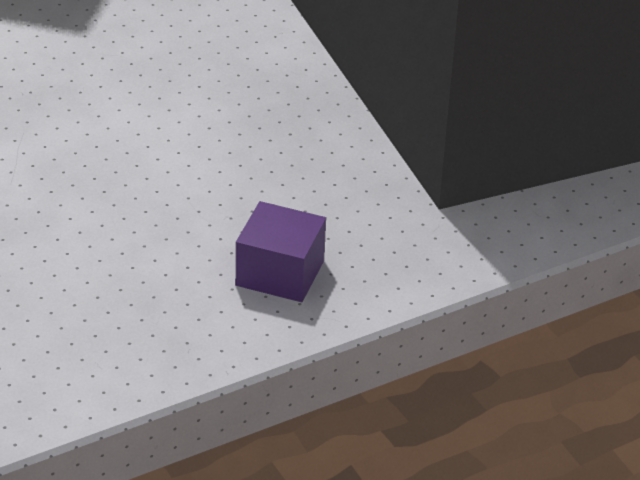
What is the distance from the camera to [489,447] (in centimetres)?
158.2

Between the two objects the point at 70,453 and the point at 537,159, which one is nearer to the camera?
the point at 70,453

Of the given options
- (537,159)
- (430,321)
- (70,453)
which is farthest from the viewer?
(537,159)

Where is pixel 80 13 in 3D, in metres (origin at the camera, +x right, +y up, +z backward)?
(-0.110, 0.104, -0.899)

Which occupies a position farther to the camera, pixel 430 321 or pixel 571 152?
pixel 571 152

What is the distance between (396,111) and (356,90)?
4.4 centimetres

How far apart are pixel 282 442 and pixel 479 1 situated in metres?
0.882

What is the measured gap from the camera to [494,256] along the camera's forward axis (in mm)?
778

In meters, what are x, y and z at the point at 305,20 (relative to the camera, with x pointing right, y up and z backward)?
(-0.007, 0.101, -0.901)

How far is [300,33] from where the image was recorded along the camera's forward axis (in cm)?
89.3

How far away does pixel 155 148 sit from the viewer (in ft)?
2.703

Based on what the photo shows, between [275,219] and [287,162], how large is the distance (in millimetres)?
68

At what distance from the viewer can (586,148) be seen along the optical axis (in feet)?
2.660

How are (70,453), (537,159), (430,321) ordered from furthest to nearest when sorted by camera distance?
(537,159) → (430,321) → (70,453)

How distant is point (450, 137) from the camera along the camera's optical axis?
776 millimetres

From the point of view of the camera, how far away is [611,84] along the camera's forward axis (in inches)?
31.22

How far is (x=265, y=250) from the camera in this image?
743 millimetres

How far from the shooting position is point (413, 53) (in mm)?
787

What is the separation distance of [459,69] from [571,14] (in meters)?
0.049

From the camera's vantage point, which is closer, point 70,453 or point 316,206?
point 70,453

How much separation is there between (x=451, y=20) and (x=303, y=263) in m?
0.108

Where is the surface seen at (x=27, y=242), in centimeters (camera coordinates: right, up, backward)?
(-11.6, -0.1, -77.5)

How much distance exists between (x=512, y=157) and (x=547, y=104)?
0.027 m
